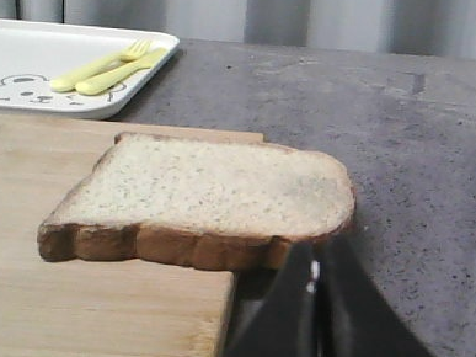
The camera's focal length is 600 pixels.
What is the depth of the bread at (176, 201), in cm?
28.7
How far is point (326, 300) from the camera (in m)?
0.089
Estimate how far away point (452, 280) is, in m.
0.304
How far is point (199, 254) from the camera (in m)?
0.266
